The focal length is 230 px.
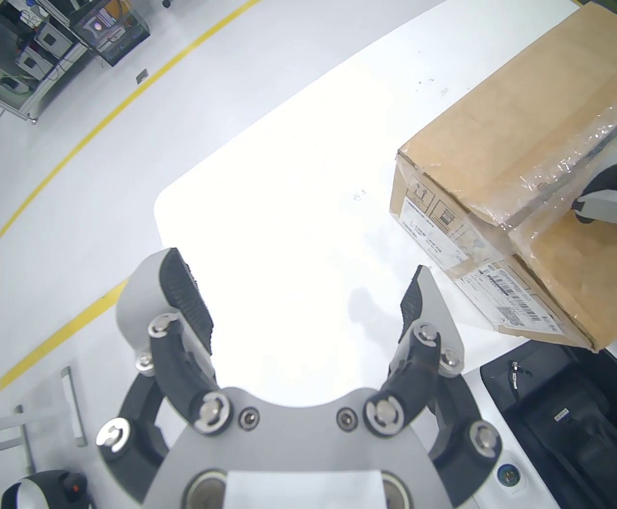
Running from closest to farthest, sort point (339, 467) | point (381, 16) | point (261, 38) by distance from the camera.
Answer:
point (339, 467), point (381, 16), point (261, 38)

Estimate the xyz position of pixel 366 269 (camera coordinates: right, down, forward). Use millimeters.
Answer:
(109, 20, 377)

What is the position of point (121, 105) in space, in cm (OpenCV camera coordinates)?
(-141.7, -119.9, 171.1)

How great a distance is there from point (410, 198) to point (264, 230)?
26.3cm

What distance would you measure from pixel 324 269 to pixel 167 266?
0.319m

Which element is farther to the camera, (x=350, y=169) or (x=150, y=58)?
(x=150, y=58)

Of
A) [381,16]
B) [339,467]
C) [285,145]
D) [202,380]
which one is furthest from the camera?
[381,16]

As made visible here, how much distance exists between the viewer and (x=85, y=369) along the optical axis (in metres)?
1.297

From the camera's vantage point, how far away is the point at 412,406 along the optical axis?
0.211ft

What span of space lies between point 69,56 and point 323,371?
3.477 meters

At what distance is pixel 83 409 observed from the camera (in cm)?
124.8

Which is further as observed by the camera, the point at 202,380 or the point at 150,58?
the point at 150,58

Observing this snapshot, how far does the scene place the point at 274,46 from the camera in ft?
4.501

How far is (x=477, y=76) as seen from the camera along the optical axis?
38.3cm

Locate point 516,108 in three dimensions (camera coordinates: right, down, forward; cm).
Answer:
(20.9, -14.3, 20.2)

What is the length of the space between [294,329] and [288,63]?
156.4 cm

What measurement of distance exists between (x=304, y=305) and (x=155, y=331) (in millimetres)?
325

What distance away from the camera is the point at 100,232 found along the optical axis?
148.0cm

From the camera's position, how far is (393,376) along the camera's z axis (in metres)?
0.075

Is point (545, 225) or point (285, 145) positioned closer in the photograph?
point (545, 225)

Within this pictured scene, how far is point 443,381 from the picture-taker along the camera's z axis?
0.079 m

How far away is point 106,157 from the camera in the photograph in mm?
1625

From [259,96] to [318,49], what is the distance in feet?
1.426
